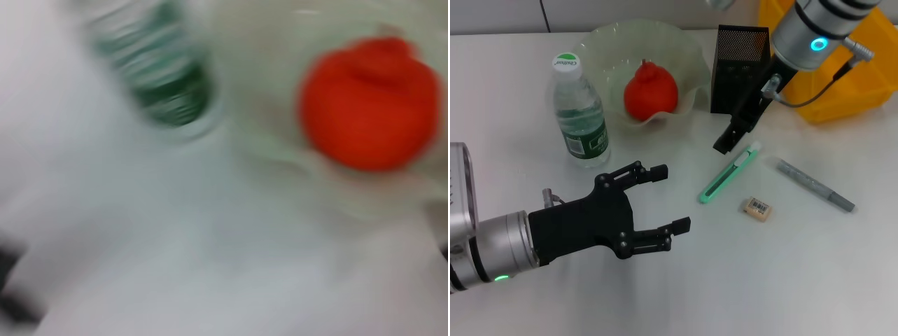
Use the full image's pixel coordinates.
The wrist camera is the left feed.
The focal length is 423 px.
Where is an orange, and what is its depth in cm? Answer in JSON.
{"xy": [368, 104], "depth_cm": 24.4}
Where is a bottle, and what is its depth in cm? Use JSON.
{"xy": [165, 78], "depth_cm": 24.2}
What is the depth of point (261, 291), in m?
0.273
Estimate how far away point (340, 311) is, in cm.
26.5
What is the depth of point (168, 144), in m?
0.315
